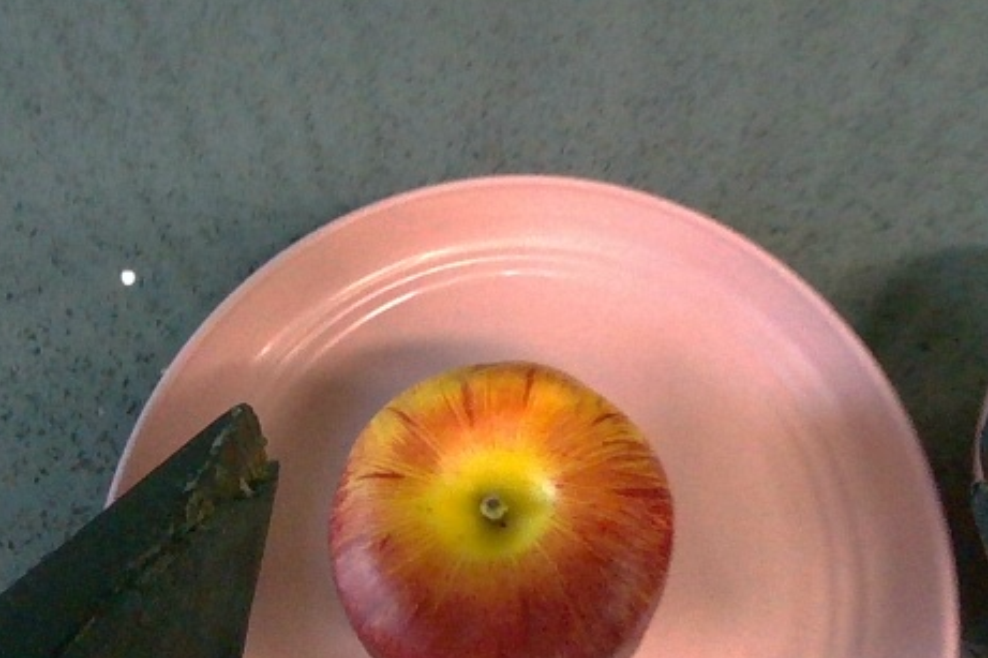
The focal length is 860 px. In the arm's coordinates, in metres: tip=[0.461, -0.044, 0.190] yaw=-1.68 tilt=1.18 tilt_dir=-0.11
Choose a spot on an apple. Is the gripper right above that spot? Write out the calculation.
Apple: pixel (498, 536)
Spot straight below the gripper: (563, 584)
Error right in the image ~ -0.012 m
Error up in the image ~ 0.009 m
Image right, in the arm's axes = (cos(yaw), sin(yaw)) = (cos(-1.68), sin(-1.68)) = (-0.109, -0.994)
Image up, in the arm's axes = (-sin(yaw), cos(yaw)) = (0.994, -0.109)
Move = error right * image right + error up * image up = -0.012 * (-0.109, -0.994) + 0.009 * (0.994, -0.109) = (0.010, 0.011) m
Target = tip + move = (0.461, -0.044) + (0.010, 0.011) = (0.471, -0.033) m
Distance to move = sqrt(0.010**2 + 0.011**2) = 0.015 m
Lined up (within 0.02 m)? 0.015 < 0.02, so yes
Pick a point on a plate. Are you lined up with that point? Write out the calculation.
Plate: pixel (787, 416)
Spot straight below the gripper: (563, 584)
Error right in the image ~ 0.066 m
Error up in the image ~ 0.061 m
Image right, in the arm's axes = (cos(yaw), sin(yaw)) = (cos(-1.68), sin(-1.68)) = (-0.109, -0.994)
Image up, in the arm's axes = (-sin(yaw), cos(yaw)) = (0.994, -0.109)
Move = error right * image right + error up * image up = 0.066 * (-0.109, -0.994) + 0.061 * (0.994, -0.109) = (0.053, -0.072) m
Target = tip + move = (0.461, -0.044) + (0.053, -0.072) = (0.514, -0.116) m
Distance to move = sqrt(0.053**2 + (-0.072)**2) = 0.089 m
Lined up (within 0.02 m)? 0.089 >= 0.02, so no
